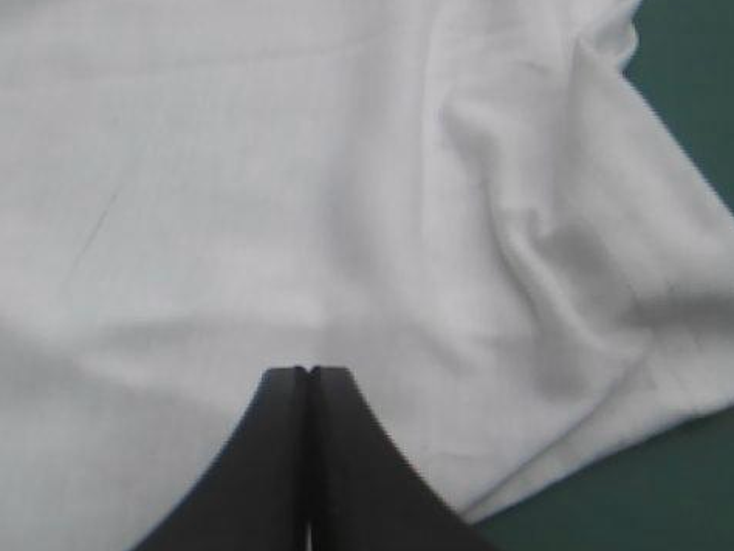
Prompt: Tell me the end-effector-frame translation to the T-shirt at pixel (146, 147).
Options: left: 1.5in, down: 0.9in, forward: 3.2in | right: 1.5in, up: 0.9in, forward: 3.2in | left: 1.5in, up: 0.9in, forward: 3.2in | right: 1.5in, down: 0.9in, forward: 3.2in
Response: left: 1.5in, up: 0.9in, forward: 3.2in

